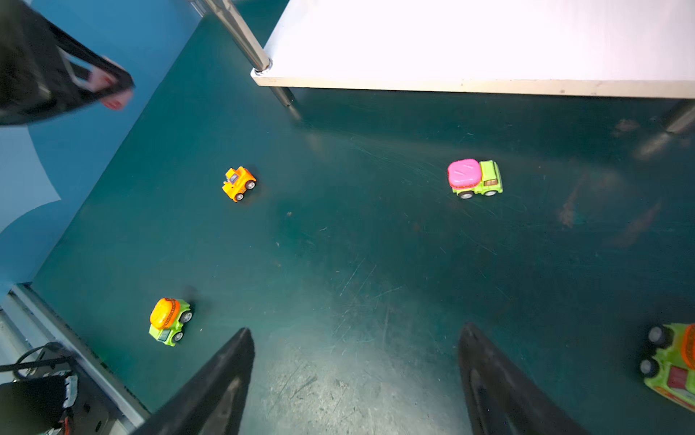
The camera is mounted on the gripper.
The range from the camera to the orange car at pixel (240, 182) is 0.349 metres.
To line the gripper up with the orange car at pixel (240, 182), it needs to move 0.152 metres to the left.
